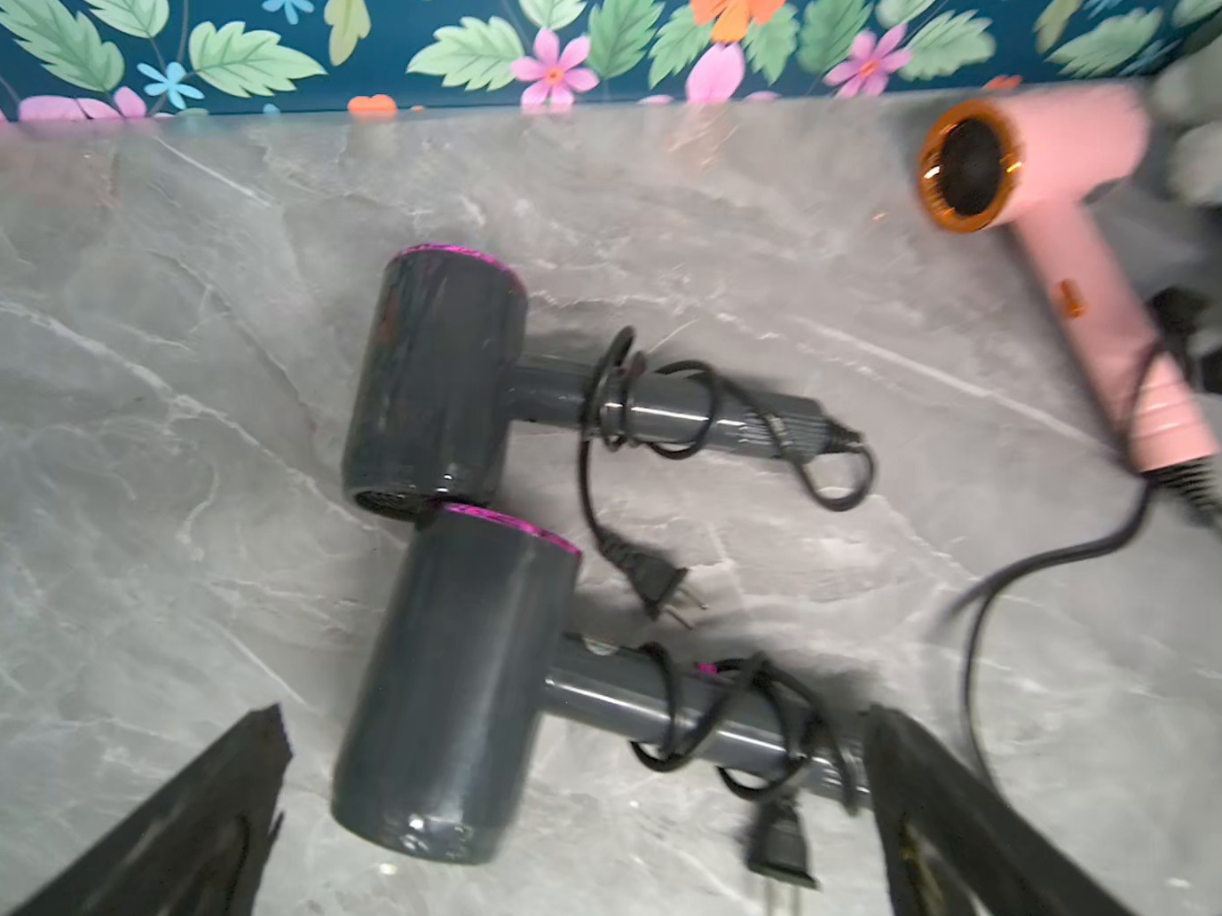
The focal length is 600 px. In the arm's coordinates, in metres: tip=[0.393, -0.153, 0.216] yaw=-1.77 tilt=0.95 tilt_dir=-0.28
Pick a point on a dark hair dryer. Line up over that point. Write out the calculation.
Dark hair dryer: pixel (451, 383)
Where the gripper would land: (541, 733)
Gap right in the picture ≈ -0.047 m
Gap up in the picture ≈ 0.132 m
Picture right, in the arm's axes = (cos(yaw), sin(yaw)) = (cos(-1.77), sin(-1.77)) = (-0.198, -0.980)
Picture up, in the arm's axes = (-sin(yaw), cos(yaw)) = (0.980, -0.198)
Move = gap right × picture right + gap up × picture up = -0.047 × (-0.198, -0.980) + 0.132 × (0.980, -0.198) = (0.139, 0.020) m
New position = tip + move = (0.393, -0.153) + (0.139, 0.020) = (0.532, -0.133) m
Length of the move = √(0.139² + 0.020²) = 0.140 m
Already lined up (within 0.02 m)? 0.140 ≥ 0.02, so no
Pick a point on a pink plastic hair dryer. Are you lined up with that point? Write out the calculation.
Pink plastic hair dryer: pixel (1019, 153)
Where the gripper would land: (541, 733)
Gap right in the picture ≈ 0.270 m
Gap up in the picture ≈ 0.283 m
Picture right, in the arm's axes = (cos(yaw), sin(yaw)) = (cos(-1.77), sin(-1.77)) = (-0.198, -0.980)
Picture up, in the arm's axes = (-sin(yaw), cos(yaw)) = (0.980, -0.198)
Move = gap right × picture right + gap up × picture up = 0.270 × (-0.198, -0.980) + 0.283 × (0.980, -0.198) = (0.224, -0.321) m
New position = tip + move = (0.393, -0.153) + (0.224, -0.321) = (0.617, -0.474) m
Length of the move = √(0.224² + (-0.321)²) = 0.391 m
Lined up (within 0.02 m)? 0.391 ≥ 0.02, so no
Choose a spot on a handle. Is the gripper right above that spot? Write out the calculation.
Handle: pixel (1102, 313)
Where the gripper would land: (541, 733)
Gap right in the picture ≈ 0.324 m
Gap up in the picture ≈ 0.204 m
Picture right, in the arm's axes = (cos(yaw), sin(yaw)) = (cos(-1.77), sin(-1.77)) = (-0.198, -0.980)
Picture up, in the arm's axes = (-sin(yaw), cos(yaw)) = (0.980, -0.198)
Move = gap right × picture right + gap up × picture up = 0.324 × (-0.198, -0.980) + 0.204 × (0.980, -0.198) = (0.136, -0.358) m
New position = tip + move = (0.393, -0.153) + (0.136, -0.358) = (0.529, -0.511) m
Length of the move = √(0.136² + (-0.358)²) = 0.383 m
Lined up (within 0.02 m)? 0.383 ≥ 0.02, so no
